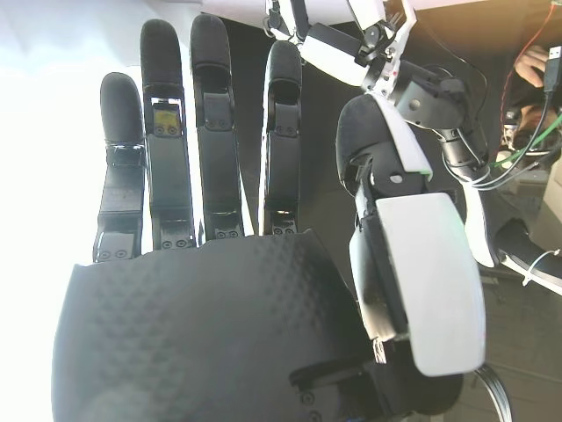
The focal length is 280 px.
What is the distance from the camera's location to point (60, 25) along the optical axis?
0.381 meters
